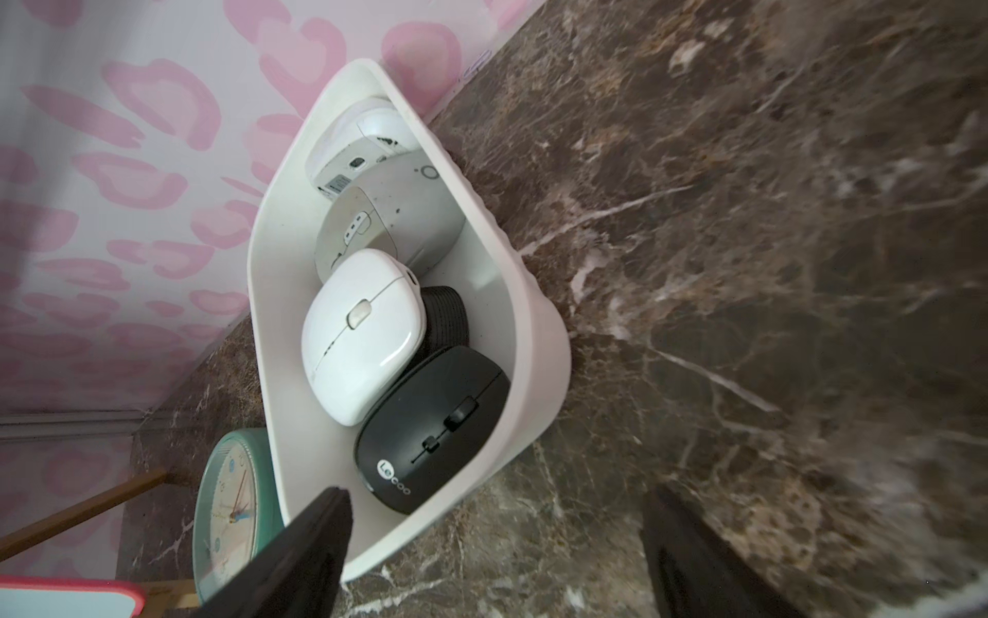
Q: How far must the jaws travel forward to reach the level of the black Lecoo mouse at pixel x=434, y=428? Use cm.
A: 5.7 centimetres
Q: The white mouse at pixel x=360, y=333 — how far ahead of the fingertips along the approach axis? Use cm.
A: 8.1 centimetres
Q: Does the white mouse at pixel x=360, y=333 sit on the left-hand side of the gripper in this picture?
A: yep
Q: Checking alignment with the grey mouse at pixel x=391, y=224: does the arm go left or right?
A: left
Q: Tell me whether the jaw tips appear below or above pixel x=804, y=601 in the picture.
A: above
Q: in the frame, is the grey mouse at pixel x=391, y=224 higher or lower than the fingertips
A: higher
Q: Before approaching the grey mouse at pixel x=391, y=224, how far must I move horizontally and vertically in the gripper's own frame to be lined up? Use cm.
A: 5.6 centimetres left, 4.2 centimetres up
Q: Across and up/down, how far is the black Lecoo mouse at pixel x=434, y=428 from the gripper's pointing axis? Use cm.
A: 2.7 centimetres left, 2.8 centimetres down
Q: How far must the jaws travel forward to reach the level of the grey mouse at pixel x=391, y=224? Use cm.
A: 12.8 centimetres
